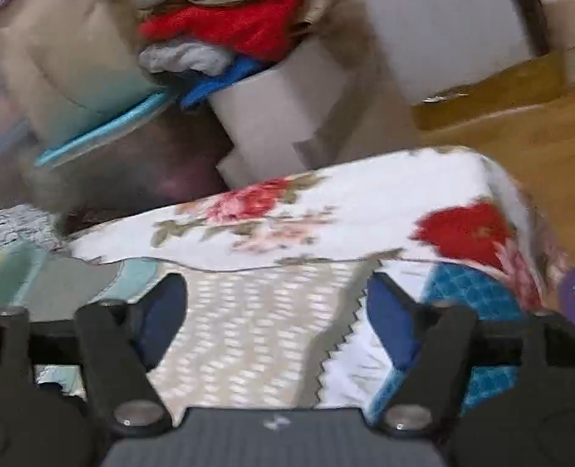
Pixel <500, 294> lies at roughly 30 cm from the camera.
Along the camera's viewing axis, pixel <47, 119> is 75 cm out.
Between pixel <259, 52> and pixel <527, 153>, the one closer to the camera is pixel <259, 52>.
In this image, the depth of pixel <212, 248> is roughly 48 cm.
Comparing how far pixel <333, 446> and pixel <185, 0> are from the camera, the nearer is pixel <333, 446>.
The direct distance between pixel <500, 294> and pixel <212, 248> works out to 29 cm.
